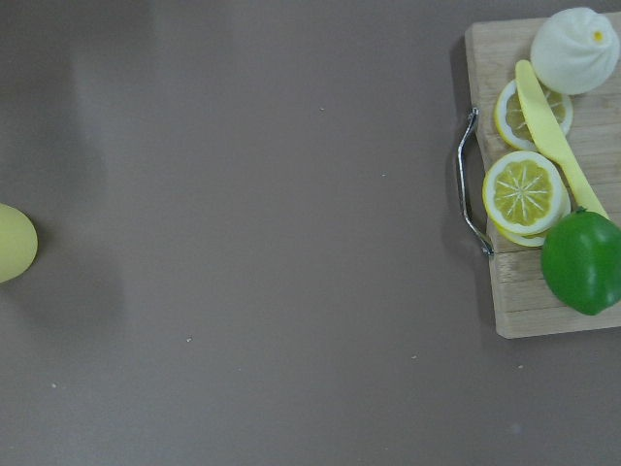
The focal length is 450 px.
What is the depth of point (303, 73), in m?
0.349
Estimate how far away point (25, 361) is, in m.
0.342
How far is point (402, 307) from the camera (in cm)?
35.1
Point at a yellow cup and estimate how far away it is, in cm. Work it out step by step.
Position in the image: (17, 235)
Endpoints: (18, 211), (18, 275)
Size in pixels = 275 − 211 = 64 px
Actual size ≈ 4.6 cm
Depth = focal length × actual size / size in pixels = 450 × 4.6 / 64 = 32.3 cm
